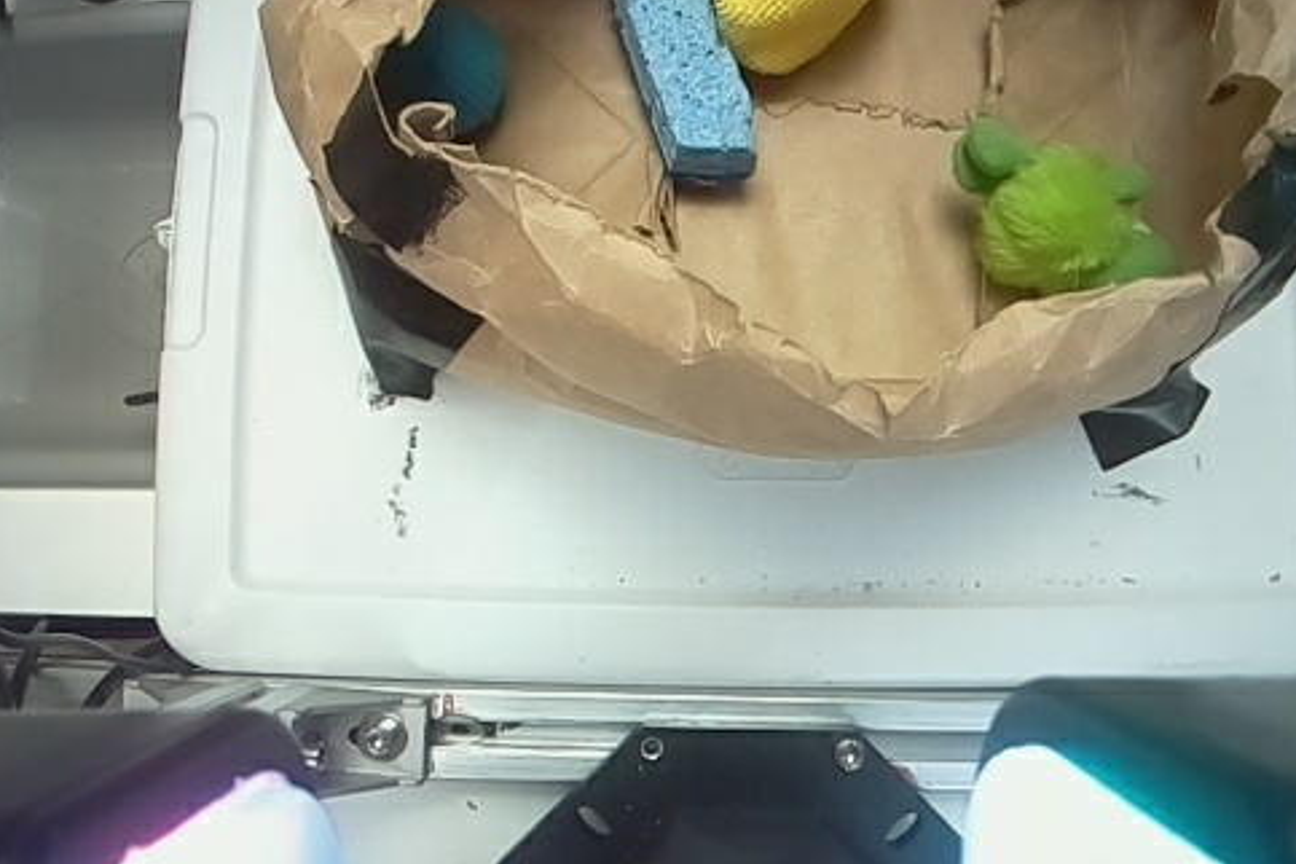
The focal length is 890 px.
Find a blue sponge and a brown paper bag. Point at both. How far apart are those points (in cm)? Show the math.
Blue sponge: at (698, 103), depth ≈ 26.2 cm
Brown paper bag: at (473, 256), depth ≈ 17.9 cm
Difference across the image ≈ 8.3 cm
Depth difference = 26.2 − 17.9 = 8.3 cm
Straight-line distance = √(difference across the image² + depth difference²) = √(8.3² + 8.3²) = 11.7 cm
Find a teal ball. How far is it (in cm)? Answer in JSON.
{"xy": [454, 63], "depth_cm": 26.6}
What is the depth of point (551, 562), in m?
0.289
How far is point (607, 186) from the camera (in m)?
0.290
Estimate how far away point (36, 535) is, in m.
0.321
